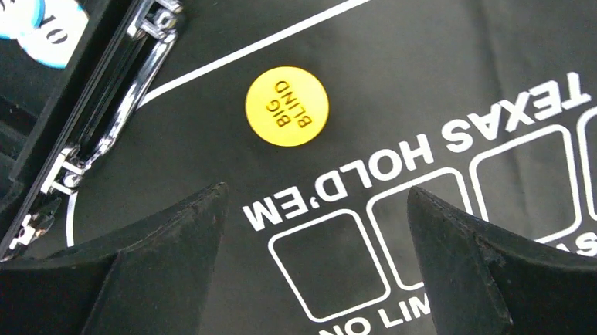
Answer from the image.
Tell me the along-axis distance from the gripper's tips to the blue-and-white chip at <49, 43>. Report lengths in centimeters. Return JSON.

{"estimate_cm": 7.7}

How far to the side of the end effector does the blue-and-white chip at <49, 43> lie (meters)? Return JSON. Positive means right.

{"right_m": -0.145}

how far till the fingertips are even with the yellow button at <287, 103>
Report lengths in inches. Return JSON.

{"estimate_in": 2.9}

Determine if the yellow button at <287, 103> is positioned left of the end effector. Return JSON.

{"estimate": true}

